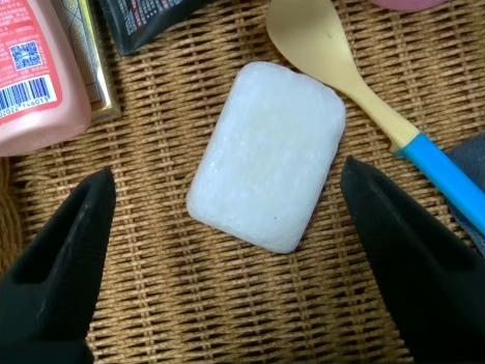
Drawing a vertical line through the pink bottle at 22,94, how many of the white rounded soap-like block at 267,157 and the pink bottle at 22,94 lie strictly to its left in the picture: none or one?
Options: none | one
none
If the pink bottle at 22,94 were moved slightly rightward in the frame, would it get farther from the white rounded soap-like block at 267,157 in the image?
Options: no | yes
no
